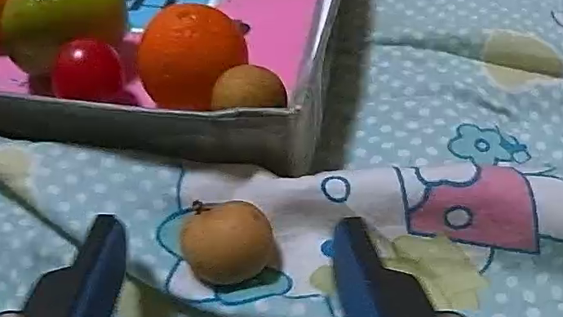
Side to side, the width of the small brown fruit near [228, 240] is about 2.5 centimetres.
